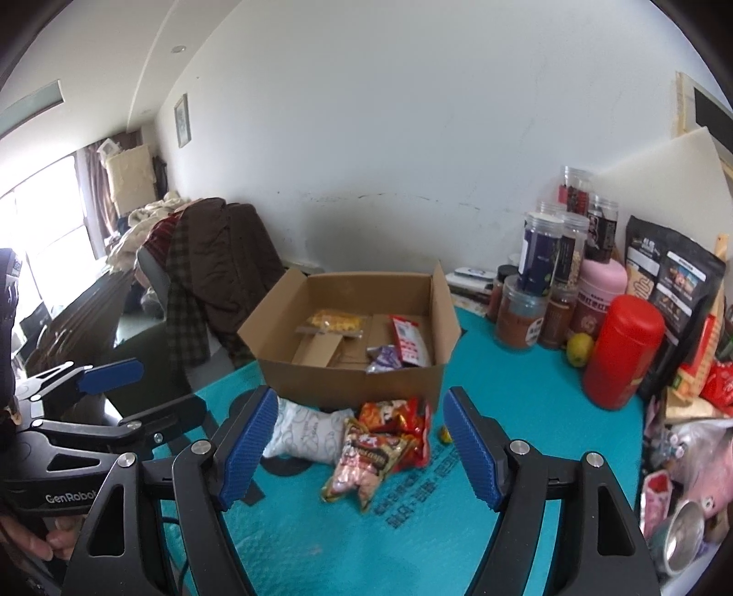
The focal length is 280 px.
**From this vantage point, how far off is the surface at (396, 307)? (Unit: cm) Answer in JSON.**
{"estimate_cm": 52.6}

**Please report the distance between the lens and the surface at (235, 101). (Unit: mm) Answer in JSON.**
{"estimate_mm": 899}

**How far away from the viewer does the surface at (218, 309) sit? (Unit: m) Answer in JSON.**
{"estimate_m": 0.785}

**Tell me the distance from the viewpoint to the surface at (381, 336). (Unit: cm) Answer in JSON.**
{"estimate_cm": 48.2}

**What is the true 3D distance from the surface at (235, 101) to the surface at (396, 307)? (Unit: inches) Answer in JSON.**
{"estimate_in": 46.5}

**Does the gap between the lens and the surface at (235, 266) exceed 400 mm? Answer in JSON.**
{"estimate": true}

